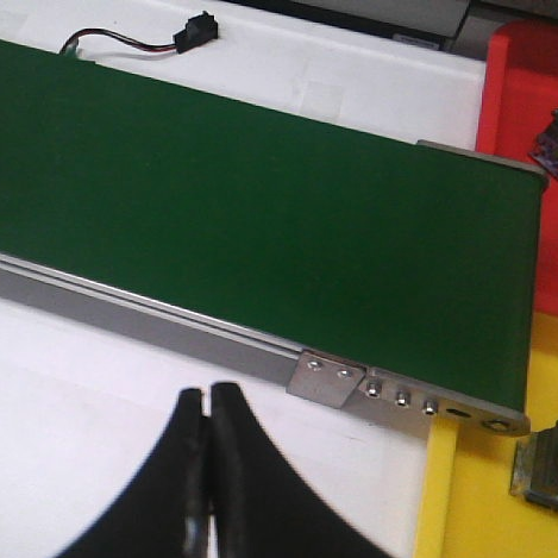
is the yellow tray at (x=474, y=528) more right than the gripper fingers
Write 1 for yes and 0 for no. 1
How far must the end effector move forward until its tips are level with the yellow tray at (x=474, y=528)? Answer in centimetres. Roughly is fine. 16 centimetres
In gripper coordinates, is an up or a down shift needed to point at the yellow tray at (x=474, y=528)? down
